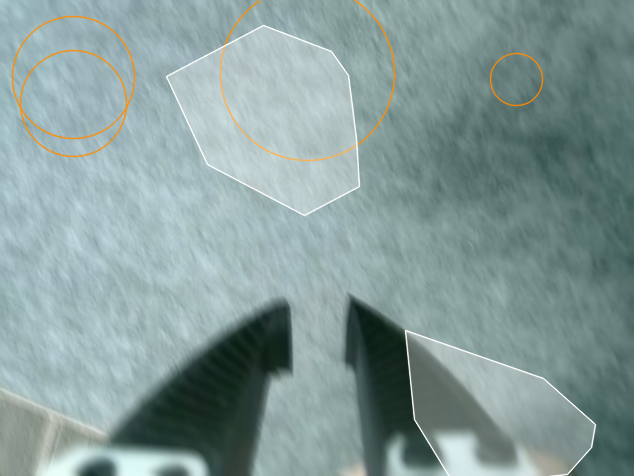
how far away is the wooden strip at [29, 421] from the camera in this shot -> 27.5 centimeters
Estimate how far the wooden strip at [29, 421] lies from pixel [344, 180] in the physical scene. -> 24.3 centimeters
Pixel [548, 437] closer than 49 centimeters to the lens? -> Yes
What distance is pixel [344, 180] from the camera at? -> 22.2 centimeters
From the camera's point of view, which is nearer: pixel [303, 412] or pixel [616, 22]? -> Pixel [616, 22]
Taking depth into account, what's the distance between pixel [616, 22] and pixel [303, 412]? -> 24.1 centimeters
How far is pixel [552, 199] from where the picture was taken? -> 21.3 centimeters
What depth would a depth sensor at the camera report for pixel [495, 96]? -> 20.7 centimeters
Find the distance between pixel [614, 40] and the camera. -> 19.6 centimeters
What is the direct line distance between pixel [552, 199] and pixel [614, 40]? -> 7.4 centimeters
